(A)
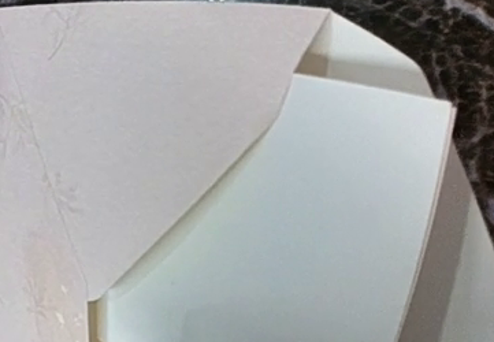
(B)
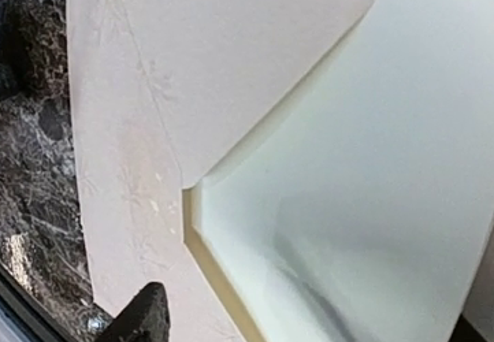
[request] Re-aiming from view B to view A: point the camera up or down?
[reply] up
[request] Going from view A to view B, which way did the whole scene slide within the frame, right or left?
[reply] right
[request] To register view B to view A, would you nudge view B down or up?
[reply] down
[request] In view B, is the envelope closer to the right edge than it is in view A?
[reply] yes
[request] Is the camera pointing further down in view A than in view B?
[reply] no
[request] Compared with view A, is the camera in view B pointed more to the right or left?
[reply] left
